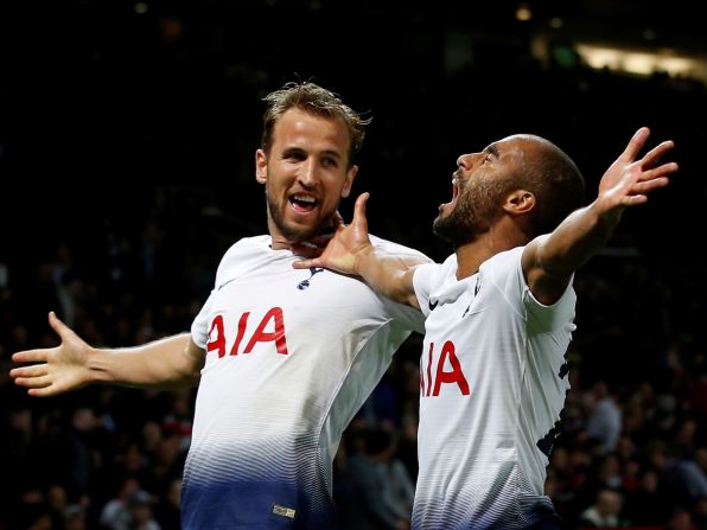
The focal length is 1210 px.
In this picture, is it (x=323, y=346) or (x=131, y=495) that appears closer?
(x=323, y=346)

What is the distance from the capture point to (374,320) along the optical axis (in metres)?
4.45

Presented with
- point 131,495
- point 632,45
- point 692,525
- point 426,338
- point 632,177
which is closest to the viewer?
point 632,177

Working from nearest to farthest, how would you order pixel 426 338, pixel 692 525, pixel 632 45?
pixel 426 338, pixel 692 525, pixel 632 45

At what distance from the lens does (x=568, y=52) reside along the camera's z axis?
26.7 metres

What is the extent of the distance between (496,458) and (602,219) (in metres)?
0.86

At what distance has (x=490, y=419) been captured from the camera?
3.78 metres

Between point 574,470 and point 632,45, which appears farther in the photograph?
point 632,45

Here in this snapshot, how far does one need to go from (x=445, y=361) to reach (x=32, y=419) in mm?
6227

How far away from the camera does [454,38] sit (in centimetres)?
2545

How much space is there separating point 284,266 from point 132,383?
2.92ft

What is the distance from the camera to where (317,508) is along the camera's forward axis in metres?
4.25

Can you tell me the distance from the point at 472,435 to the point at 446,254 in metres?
12.2

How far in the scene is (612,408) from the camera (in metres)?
13.1

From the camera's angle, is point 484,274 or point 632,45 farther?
point 632,45

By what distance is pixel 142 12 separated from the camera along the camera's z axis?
64.4 feet

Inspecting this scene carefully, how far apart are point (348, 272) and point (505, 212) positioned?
2.35ft

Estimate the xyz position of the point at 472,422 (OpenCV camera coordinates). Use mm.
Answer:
(373, 494, 3804)

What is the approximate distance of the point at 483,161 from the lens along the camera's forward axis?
13.6 ft

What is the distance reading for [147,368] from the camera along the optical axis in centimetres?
495

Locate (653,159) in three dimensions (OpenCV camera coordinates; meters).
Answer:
(0.85, -0.30, 3.43)

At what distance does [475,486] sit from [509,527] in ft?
0.52

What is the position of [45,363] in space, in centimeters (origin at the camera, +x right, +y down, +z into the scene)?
(-130, 42, 512)
